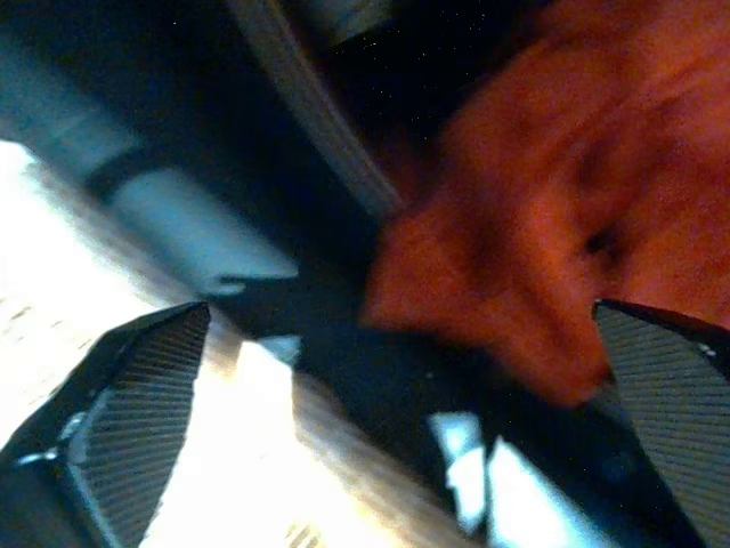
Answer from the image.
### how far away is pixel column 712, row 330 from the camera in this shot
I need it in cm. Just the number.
8.5

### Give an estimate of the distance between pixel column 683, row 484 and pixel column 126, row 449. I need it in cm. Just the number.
10.1

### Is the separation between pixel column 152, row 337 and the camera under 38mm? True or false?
False

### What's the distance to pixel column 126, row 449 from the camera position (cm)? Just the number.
6.7

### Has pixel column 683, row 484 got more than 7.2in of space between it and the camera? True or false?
False

